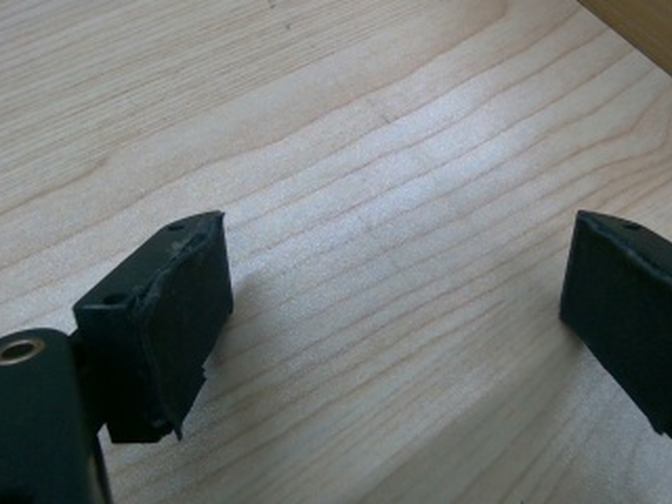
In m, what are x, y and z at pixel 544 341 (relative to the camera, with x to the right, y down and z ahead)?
(0.045, 0.019, 0.095)

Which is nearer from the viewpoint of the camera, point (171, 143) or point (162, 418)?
point (162, 418)

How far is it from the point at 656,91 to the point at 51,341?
15.3cm

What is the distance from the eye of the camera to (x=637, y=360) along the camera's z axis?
0.068 meters

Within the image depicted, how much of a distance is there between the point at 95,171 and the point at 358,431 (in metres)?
0.091

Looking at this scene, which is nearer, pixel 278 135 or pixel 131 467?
pixel 131 467

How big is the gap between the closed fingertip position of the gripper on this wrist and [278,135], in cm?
4.8

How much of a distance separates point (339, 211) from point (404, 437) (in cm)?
5.3

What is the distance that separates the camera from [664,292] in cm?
6.1

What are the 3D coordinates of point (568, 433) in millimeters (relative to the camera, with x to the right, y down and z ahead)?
(46, 36, 87)

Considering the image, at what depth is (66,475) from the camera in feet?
0.151

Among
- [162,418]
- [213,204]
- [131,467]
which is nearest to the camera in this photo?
[162,418]

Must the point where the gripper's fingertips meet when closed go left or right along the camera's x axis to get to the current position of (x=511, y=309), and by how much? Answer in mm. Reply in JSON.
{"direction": "right", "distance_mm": 21}

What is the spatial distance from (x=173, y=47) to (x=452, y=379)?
12.1 centimetres

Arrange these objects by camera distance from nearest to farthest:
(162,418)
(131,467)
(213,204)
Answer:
(162,418)
(131,467)
(213,204)

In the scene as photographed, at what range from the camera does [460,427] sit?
0.293 feet

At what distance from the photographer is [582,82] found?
0.125m

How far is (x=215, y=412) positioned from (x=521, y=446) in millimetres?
62

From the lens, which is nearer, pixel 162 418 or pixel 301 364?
pixel 162 418

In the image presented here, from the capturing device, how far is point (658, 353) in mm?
63

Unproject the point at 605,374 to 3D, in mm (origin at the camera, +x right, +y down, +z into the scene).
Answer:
(57, 26, 91)

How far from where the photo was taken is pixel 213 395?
95 millimetres

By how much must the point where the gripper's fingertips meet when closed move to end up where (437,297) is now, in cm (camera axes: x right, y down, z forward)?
(0.5, 0.8, -1.0)

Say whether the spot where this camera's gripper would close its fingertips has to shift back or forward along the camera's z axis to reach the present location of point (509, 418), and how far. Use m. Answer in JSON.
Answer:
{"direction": "back", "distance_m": 0.021}

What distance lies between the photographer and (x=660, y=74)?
0.409ft

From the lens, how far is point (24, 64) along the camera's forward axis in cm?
13.8

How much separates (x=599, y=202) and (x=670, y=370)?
0.194ft
